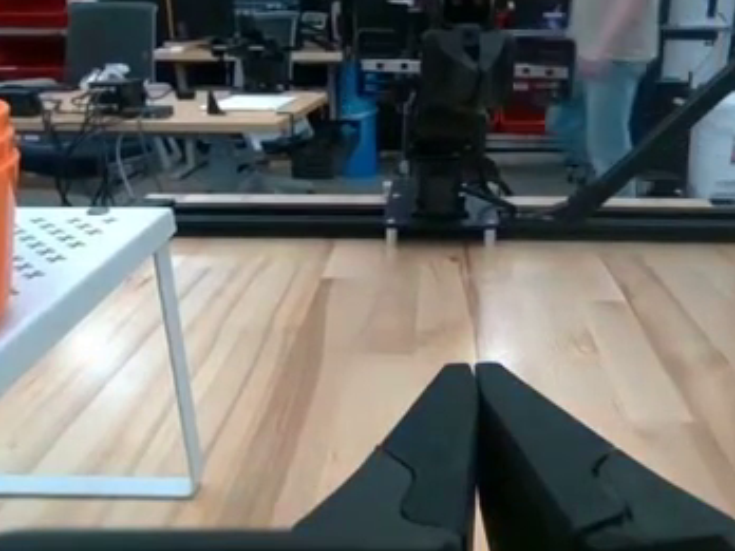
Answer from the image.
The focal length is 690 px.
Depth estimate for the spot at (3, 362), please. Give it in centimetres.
19.8 centimetres
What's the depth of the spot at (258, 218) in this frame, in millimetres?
802 millimetres
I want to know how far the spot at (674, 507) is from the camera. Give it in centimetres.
5.9 centimetres
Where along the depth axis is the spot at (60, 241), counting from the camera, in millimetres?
289 millimetres
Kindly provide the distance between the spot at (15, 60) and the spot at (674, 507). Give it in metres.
5.641 metres
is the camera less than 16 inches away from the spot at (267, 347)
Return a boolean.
false
